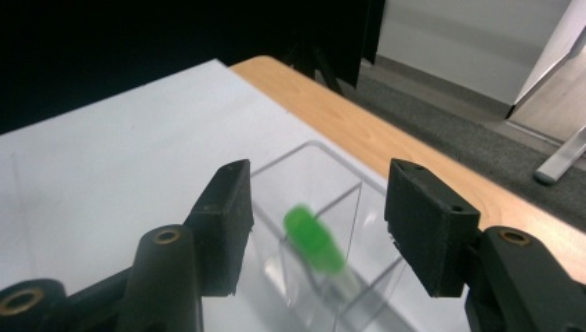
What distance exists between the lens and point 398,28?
163.7 cm

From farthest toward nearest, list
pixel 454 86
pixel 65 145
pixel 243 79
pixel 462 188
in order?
pixel 454 86 → pixel 243 79 → pixel 65 145 → pixel 462 188

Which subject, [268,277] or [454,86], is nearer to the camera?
[268,277]

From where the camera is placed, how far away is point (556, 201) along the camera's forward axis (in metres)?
1.079

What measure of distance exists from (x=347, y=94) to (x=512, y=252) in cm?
163.5

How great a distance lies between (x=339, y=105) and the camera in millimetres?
429

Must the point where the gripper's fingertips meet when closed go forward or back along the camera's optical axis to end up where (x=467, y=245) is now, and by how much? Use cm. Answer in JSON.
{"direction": "back", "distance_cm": 4.0}

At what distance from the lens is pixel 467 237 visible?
0.072m

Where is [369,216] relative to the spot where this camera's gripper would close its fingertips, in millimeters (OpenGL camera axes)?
(56, -33, -138)

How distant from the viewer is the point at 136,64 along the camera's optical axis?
88.5 centimetres

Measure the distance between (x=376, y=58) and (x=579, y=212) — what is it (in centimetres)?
124.1

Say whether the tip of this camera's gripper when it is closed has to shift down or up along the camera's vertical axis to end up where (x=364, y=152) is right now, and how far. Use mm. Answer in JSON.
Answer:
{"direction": "up", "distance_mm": 25}

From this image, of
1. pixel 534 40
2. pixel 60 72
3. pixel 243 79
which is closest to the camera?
pixel 243 79

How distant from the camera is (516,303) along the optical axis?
0.168ft

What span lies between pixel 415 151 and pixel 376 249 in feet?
0.507

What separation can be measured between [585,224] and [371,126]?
109.9 centimetres

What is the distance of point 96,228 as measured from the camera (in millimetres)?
274

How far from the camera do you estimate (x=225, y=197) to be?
0.080 metres

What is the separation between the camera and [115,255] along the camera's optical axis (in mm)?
255

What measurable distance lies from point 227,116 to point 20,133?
262 mm

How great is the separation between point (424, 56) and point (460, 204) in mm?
1768

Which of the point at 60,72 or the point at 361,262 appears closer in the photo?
the point at 361,262

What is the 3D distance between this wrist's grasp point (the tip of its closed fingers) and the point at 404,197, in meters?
0.033

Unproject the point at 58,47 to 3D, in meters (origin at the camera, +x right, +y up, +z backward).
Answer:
(-0.569, 0.291, -0.727)

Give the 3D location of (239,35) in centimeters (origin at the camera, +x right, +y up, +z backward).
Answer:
(-19.8, 50.1, -114.0)

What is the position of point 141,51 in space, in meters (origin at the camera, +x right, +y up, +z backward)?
(-0.443, 0.339, -0.879)
